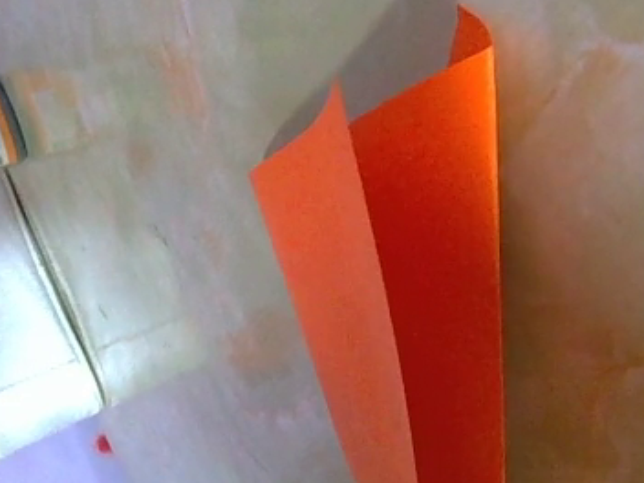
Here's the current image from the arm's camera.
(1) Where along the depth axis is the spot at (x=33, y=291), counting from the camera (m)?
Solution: ~0.575 meters.
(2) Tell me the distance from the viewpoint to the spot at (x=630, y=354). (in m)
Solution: ~0.086 meters.
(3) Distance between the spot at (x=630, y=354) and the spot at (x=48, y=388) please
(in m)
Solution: ~0.554 meters.
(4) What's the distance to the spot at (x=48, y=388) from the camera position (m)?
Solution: ~0.571 meters.
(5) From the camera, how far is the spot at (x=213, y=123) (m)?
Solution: ~0.181 meters.
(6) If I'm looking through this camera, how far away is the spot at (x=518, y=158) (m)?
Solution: ~0.092 meters.
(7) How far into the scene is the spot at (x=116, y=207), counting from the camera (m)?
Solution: ~0.306 meters.
